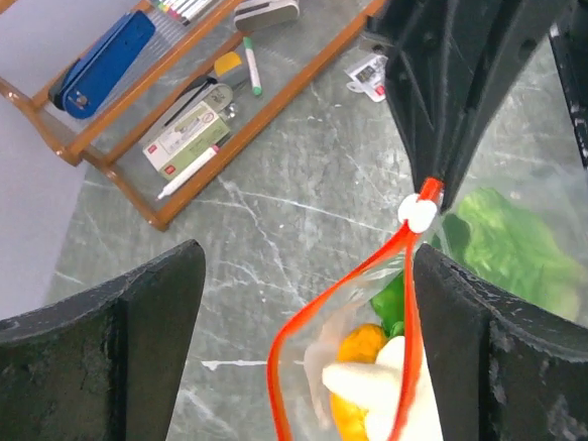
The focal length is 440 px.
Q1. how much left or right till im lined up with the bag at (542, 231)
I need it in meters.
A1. Right 0.227 m.

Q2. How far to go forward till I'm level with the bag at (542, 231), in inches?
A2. About 7.1 in.

